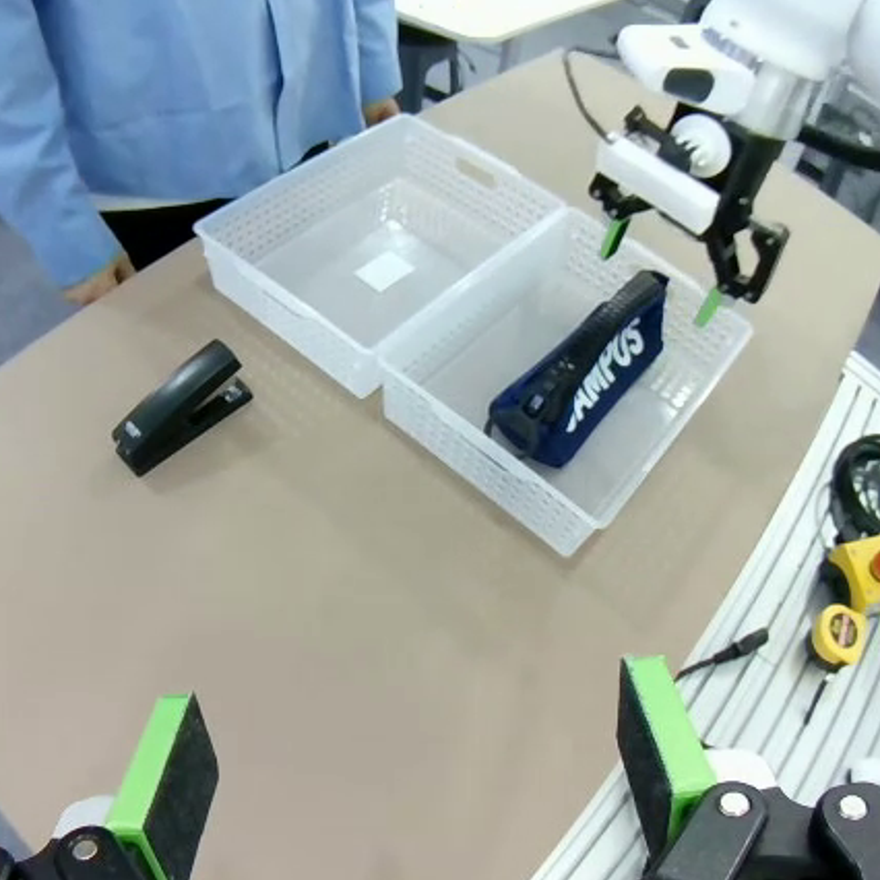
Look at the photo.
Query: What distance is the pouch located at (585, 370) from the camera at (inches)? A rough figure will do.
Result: 22
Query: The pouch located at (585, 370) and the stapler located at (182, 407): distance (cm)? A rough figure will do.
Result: 31
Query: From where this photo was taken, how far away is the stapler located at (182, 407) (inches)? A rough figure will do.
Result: 22
